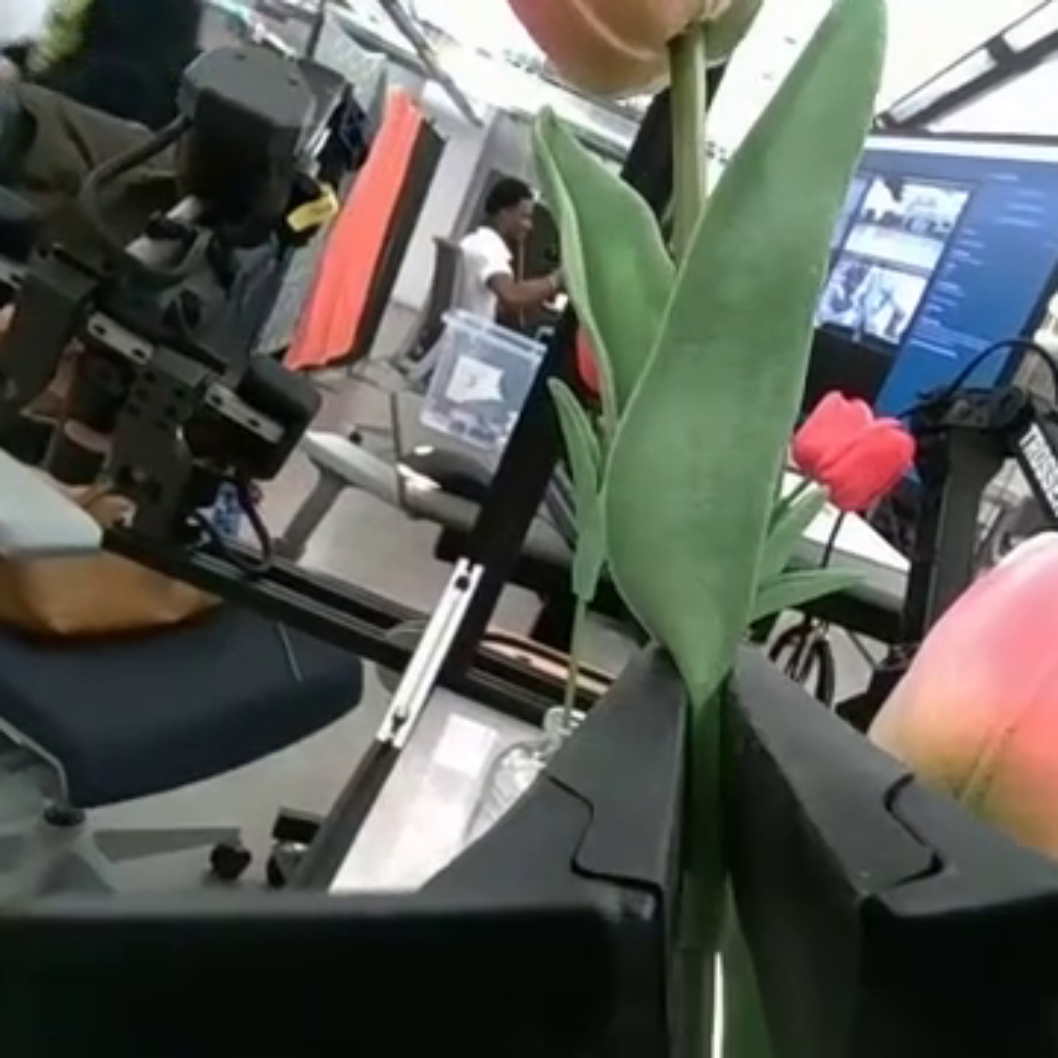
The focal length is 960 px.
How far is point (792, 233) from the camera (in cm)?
10.2
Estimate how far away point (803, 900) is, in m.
0.07
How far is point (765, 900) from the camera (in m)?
0.09
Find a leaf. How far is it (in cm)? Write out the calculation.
Location: (695, 459)
Edges: (665, 321), (805, 355)
Size in pixels = √((805 - 665)² + (355 - 321)²) = 144 px
Real size ≈ 1.6 cm
Distance = focal length × real size / size in pixels = 960 × 1.6 / 144 = 10.7 cm
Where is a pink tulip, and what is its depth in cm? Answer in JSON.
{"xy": [1035, 718], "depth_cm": 9.8}
